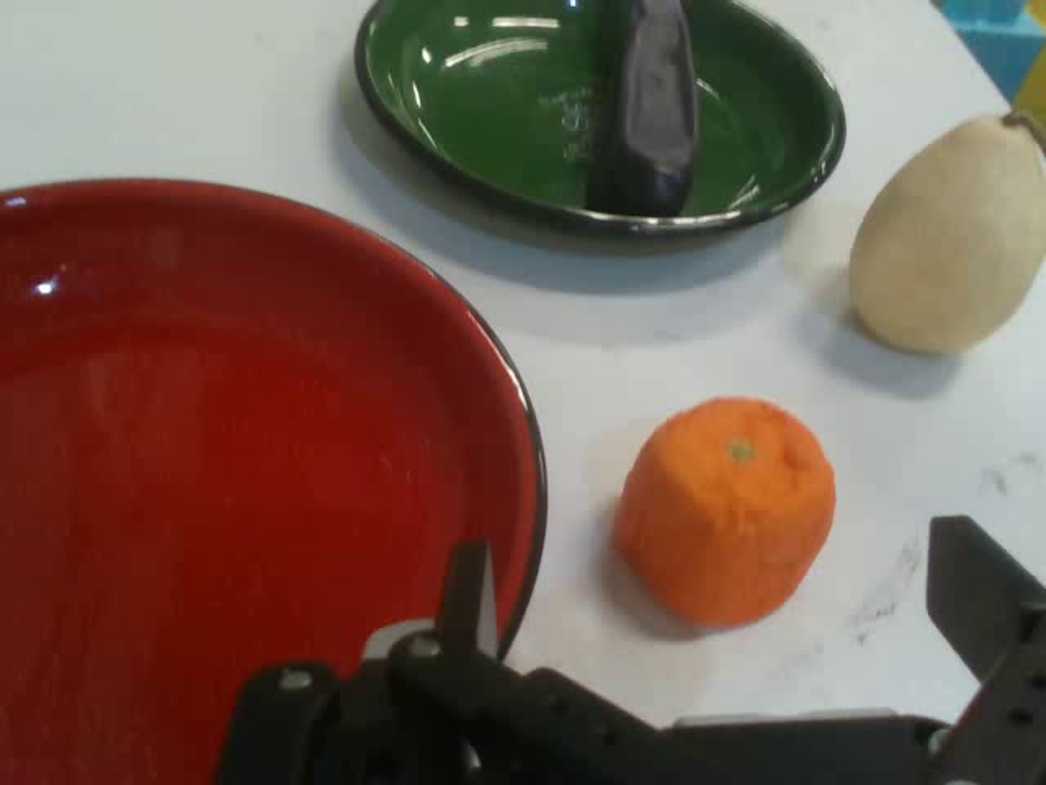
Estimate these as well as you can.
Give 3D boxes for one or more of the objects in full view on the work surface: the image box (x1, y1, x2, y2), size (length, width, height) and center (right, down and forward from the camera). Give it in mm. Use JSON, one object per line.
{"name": "orange fruit", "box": [613, 397, 835, 628], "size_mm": [54, 52, 48], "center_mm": [60, 40, 302]}

